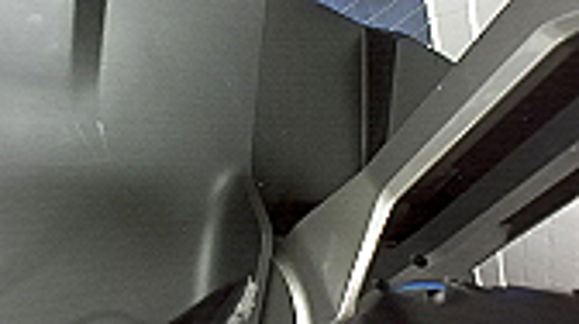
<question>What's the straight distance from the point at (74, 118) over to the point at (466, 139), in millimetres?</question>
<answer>245</answer>
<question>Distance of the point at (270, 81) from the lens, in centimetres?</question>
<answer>32.6</answer>
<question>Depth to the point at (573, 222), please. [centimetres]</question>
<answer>82.4</answer>
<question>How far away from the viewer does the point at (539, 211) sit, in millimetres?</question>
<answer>218</answer>
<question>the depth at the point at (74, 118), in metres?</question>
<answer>0.200</answer>
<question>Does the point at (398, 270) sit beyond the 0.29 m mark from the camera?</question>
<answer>no</answer>
